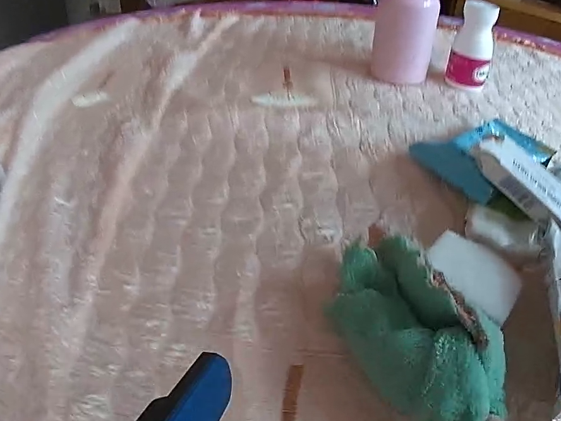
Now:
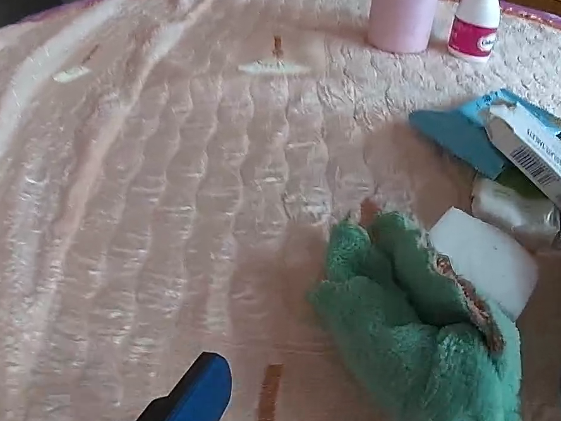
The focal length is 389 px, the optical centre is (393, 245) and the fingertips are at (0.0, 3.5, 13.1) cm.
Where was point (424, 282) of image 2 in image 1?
[423, 293]
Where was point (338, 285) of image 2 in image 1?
[351, 297]
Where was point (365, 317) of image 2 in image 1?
[374, 324]
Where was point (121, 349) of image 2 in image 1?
[158, 354]
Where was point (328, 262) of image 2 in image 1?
[342, 278]
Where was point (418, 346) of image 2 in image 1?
[418, 345]
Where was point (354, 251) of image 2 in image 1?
[364, 269]
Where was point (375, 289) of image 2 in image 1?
[382, 300]
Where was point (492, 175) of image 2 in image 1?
[483, 201]
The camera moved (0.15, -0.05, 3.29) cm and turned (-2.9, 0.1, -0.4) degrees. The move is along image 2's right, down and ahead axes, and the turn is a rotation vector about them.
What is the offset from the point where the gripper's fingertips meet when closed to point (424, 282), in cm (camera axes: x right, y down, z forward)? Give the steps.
In image 1: (423, 293)
Lens distortion: small
Corrected for the turn = (423, 293) rotated by (2.9, -0.1, 0.4) degrees = (422, 273)
Shift in y = 273 − 282 = -9 px, too small to triangulate
Depth by eye ≈ 15.2 cm
Right of the camera = (x − centre x) × depth / focal length = (424 − 393) × 15.2 / 389 = 1.2 cm
Down from the camera = (y − centre y) × depth / focal length = (282 − 245) × 15.2 / 389 = 1.4 cm
From the fingertips = (right, down, depth) − fingertips = (1.2, 1.4, 15.2) − (0.0, 3.5, 13.1) = (1.2, -2.1, 2.1) cm
Between the fingers? no
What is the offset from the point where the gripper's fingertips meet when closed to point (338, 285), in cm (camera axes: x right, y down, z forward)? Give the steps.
In image 1: (351, 297)
Lens distortion: small
Corrected for the turn = (351, 297) rotated by (2.9, -0.1, 0.4) degrees = (350, 277)
Shift in x = 350 − 338 = 12 px
Pixels from centre = 350 − 393 = -43 px
Depth = (focal length × move right − pixels from centre × move ahead) / shift = (389 × 0.15 − (-43) × 3.29) / 12 = (58.35 − (-141.47)) / 12 = 199.82 / 12 = 16.7 cm
Right of the camera = (x − centre x) × depth / focal length = (338 − 393) × 16.7 / 389 = -2.4 cm
Down from the camera = (y − centre y) × depth / focal length = (285 − 245) × 16.7 / 389 = 1.7 cm
From the fingertips = (right, down, depth) − fingertips = (-2.4, 1.7, 16.7) − (0.0, 3.5, 13.1) = (-2.4, -1.8, 3.6) cm
Between the fingers? no
